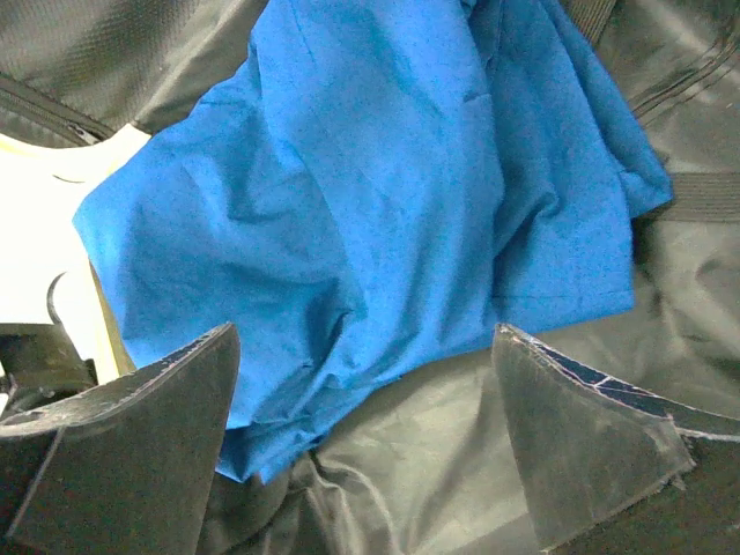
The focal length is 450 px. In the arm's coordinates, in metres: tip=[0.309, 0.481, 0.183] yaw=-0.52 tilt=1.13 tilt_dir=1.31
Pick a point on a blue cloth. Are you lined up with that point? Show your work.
Blue cloth: at (414, 174)
Going straight down, the gripper lands at: (437, 338)
Gap right in the picture ≈ -0.004 m
Gap up in the picture ≈ 0.077 m
Picture right, in the arm's axes = (cos(yaw), sin(yaw)) = (cos(-0.52), sin(-0.52)) = (0.868, -0.497)
Picture up, in the arm's axes = (-sin(yaw), cos(yaw)) = (0.497, 0.868)
Move = gap right · picture right + gap up · picture up = -0.004 · (0.868, -0.497) + 0.077 · (0.497, 0.868) = (0.035, 0.069) m
New position = tip + move = (0.309, 0.481) + (0.035, 0.069) = (0.344, 0.550) m
Distance to move = √(0.035² + 0.069²) = 0.077 m
Lined up (within 0.02 m)? 0.077 ≥ 0.02, so no
